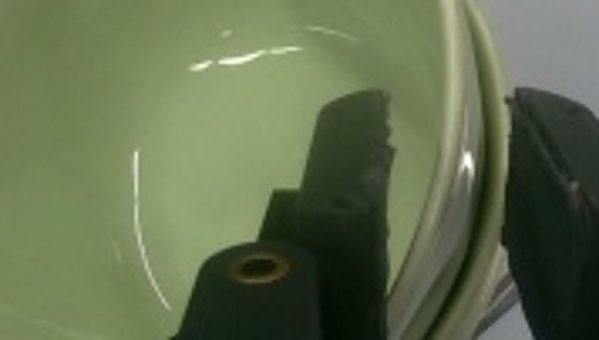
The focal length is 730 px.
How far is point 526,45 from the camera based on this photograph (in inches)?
8.62

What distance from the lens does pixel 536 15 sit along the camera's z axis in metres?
0.220

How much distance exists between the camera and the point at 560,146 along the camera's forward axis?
0.274 ft

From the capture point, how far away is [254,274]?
73mm

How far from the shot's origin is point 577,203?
7.4cm

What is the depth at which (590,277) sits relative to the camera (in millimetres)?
72

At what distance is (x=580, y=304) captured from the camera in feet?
0.241

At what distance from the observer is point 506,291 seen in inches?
8.01

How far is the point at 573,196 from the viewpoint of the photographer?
7.5 centimetres
